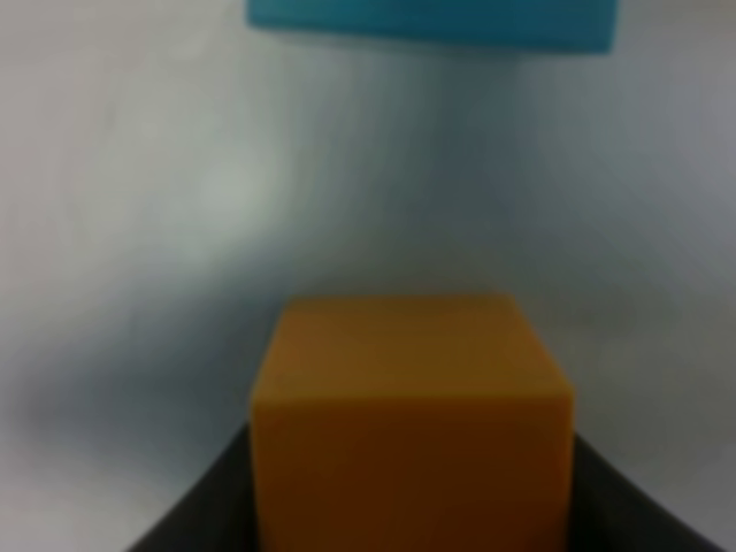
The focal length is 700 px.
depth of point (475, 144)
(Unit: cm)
approximately 12.3 centimeters
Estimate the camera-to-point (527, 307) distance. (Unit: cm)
approximately 13.0 centimeters
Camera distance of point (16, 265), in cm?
approximately 12.7 centimeters
